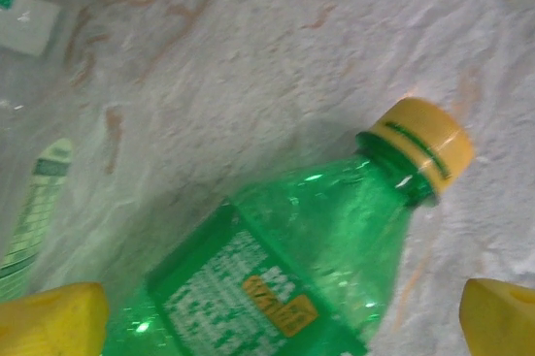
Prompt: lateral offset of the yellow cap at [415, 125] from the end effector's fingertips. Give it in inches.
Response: It's 1.5 inches right.

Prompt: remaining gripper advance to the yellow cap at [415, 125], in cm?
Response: Looks like 3.8 centimetres.

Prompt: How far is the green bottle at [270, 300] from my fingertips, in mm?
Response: Estimated at 5 millimetres.

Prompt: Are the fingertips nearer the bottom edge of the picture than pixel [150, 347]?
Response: No.

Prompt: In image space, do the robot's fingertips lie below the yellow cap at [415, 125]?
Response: Yes.

